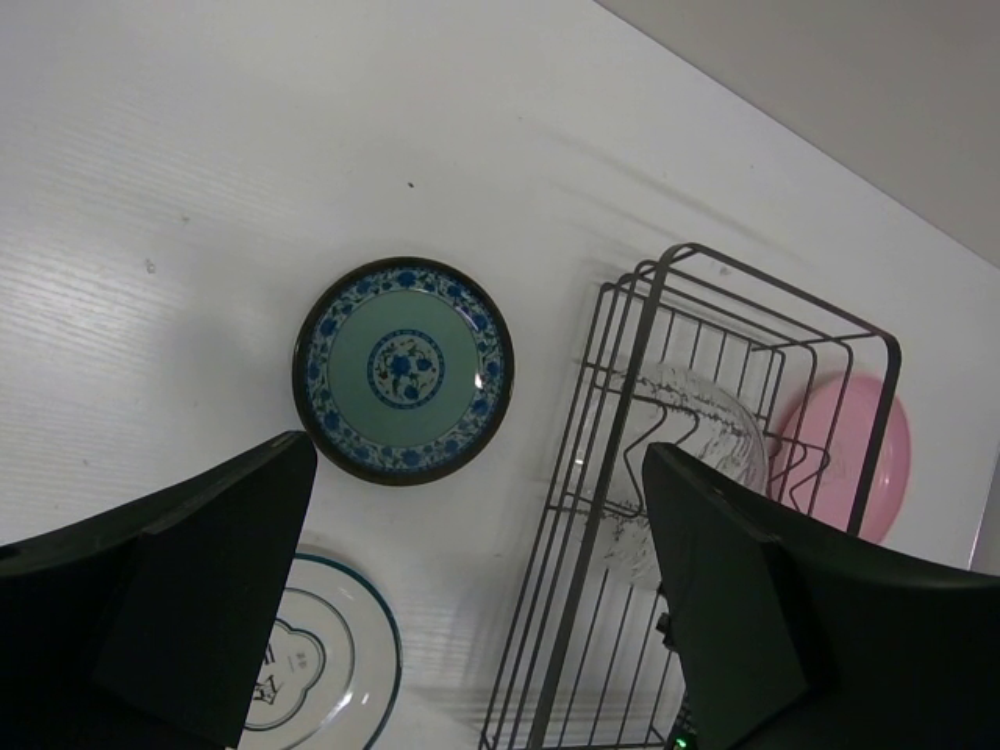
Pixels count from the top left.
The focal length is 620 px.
With respect to the fingers, the small teal-blue patterned plate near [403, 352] is located on the left.
The gap between the jaw tips and the dish rack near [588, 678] is about four hundred thirty-eight millimetres.
Along where the gripper points, the separation between its tips and the small teal-blue patterned plate is one hundred ninety-four millimetres.
